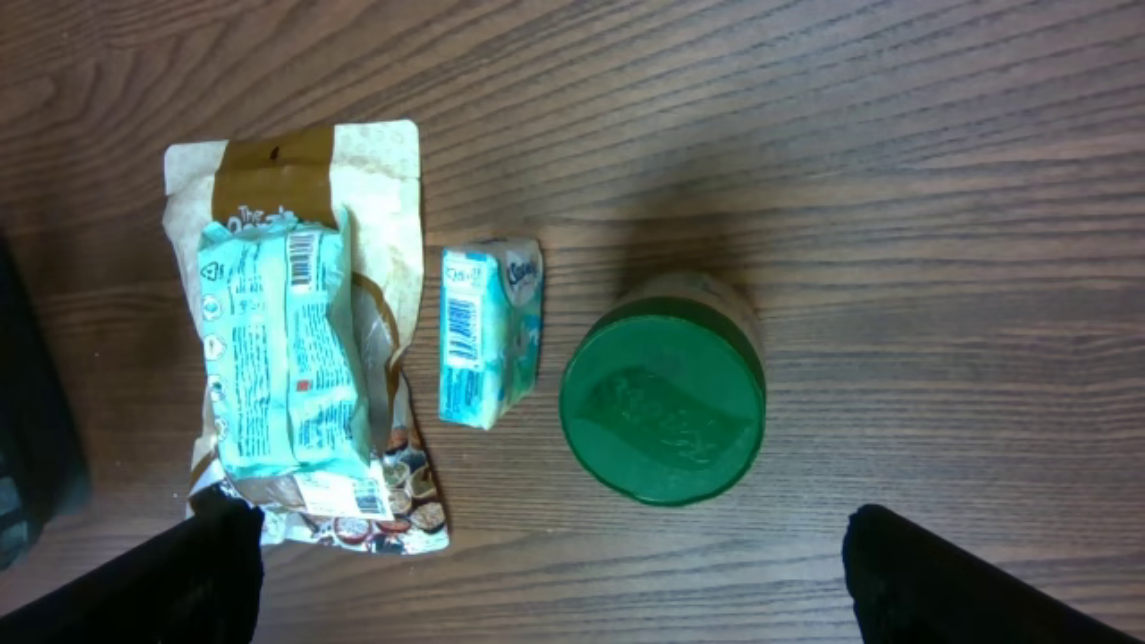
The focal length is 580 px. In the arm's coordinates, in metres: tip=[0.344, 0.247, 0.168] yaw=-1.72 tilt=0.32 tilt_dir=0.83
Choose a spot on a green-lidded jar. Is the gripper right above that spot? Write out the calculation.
Green-lidded jar: at (666, 385)
Where the gripper would land: (645, 361)
Offset right in the image ~ 0.007 m
Offset up in the image ~ -0.008 m
Image right, in the arm's axes = (cos(yaw), sin(yaw)) = (cos(-1.72), sin(-1.72)) = (-0.149, -0.989)
Image up, in the arm's axes = (-sin(yaw), cos(yaw)) = (0.989, -0.149)
Move = offset right * image right + offset up * image up = 0.007 * (-0.149, -0.989) + (-0.008) * (0.989, -0.149) = (-0.009, -0.006) m
New position = tip + move = (0.344, 0.247) + (-0.009, -0.006) = (0.335, 0.241) m
Distance to move = sqrt((-0.009)**2 + (-0.006)**2) = 0.011 m
Lined up (within 0.02 m)? 0.011 < 0.02, so yes
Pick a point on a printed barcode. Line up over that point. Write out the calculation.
Printed barcode: at (299, 247)
Where the gripper would land: (645, 361)
Offset right in the image ~ -0.168 m
Offset up in the image ~ 0.021 m
Image right, in the arm's axes = (cos(yaw), sin(yaw)) = (cos(-1.72), sin(-1.72)) = (-0.149, -0.989)
Image up, in the arm's axes = (-sin(yaw), cos(yaw)) = (0.989, -0.149)
Move = offset right * image right + offset up * image up = -0.168 * (-0.149, -0.989) + 0.021 * (0.989, -0.149) = (0.046, 0.163) m
New position = tip + move = (0.344, 0.247) + (0.046, 0.163) = (0.390, 0.410) m
Distance to move = sqrt(0.046**2 + 0.163**2) = 0.169 m
Lined up already (within 0.02 m)? 0.169 >= 0.02, so no
